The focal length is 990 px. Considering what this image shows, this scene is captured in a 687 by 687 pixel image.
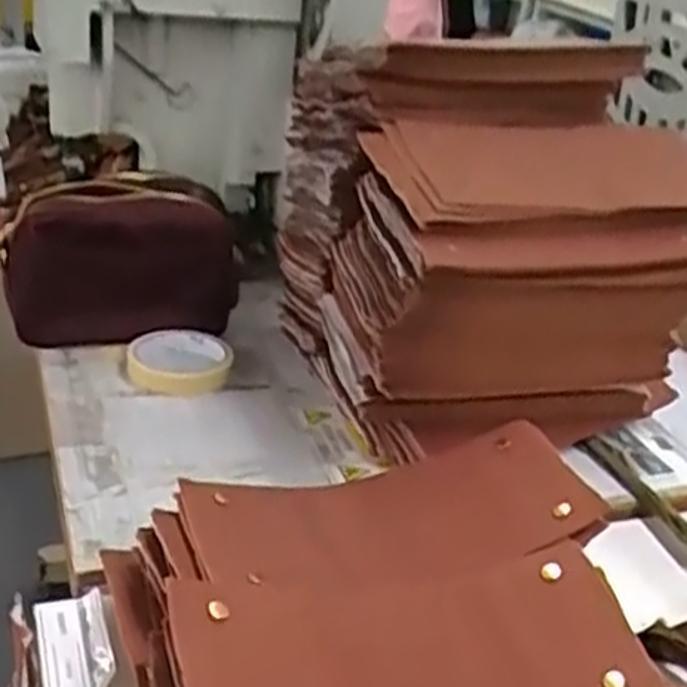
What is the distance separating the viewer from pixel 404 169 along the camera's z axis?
67.8cm

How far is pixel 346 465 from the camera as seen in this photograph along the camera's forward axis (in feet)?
2.44

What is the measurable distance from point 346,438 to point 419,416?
0.06 m

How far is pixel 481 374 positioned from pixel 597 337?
3.58 inches

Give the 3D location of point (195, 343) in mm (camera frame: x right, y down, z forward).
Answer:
(-130, 0, 863)

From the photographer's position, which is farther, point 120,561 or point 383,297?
point 383,297

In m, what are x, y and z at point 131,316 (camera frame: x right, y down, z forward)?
(-0.182, -0.023, 0.845)

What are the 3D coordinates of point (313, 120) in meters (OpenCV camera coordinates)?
(-0.024, -0.177, 0.792)

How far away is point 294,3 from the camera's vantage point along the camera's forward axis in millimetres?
1022

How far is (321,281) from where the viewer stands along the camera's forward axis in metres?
0.79

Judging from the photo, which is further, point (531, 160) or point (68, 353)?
point (68, 353)

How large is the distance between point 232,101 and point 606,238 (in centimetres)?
42.5

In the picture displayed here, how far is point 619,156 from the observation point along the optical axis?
74.7 cm

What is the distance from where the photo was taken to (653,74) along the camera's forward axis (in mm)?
1085

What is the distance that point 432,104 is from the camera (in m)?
0.77

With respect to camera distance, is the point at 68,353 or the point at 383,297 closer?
the point at 383,297

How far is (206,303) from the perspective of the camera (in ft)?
2.86

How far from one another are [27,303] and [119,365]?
0.294 ft

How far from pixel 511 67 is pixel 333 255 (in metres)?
0.20

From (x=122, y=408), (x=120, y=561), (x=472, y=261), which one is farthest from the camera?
(x=122, y=408)

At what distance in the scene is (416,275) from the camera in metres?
0.66

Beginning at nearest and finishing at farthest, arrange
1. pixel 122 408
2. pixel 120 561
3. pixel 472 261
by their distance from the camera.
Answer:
pixel 120 561, pixel 472 261, pixel 122 408

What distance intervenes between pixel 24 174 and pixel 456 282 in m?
0.66
